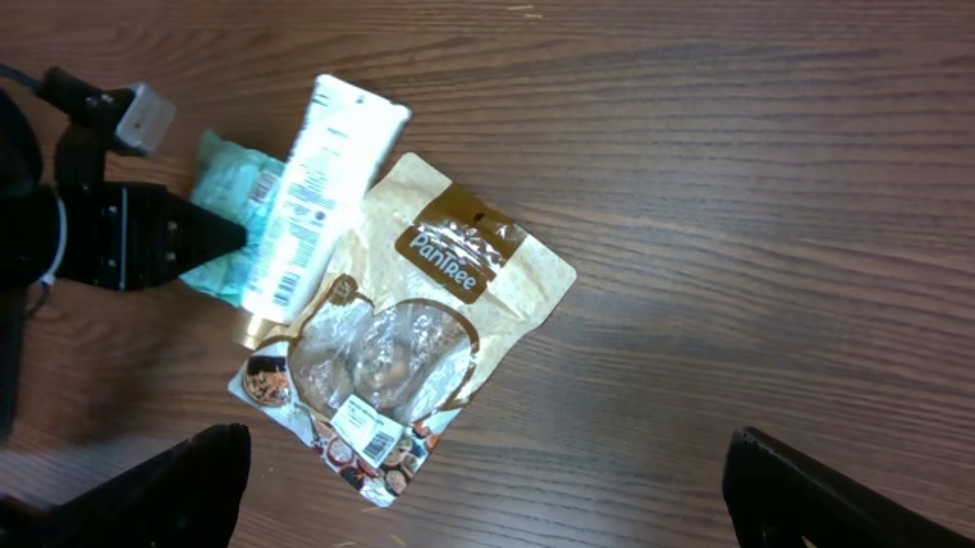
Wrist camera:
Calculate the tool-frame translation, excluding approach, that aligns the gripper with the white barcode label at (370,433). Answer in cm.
You'd move 8.4 centimetres left and 18.8 centimetres down.

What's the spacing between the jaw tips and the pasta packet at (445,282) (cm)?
The gap is 25.5 centimetres.

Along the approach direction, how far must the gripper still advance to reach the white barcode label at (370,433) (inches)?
8.2 inches or so.

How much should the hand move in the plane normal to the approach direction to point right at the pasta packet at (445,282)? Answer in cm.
It's 2.8 centimetres left and 8.0 centimetres down.

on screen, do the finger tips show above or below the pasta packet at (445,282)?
In the image, the finger tips are below the pasta packet at (445,282).

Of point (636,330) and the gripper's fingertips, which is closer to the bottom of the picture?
The gripper's fingertips are closer to the bottom edge than point (636,330).

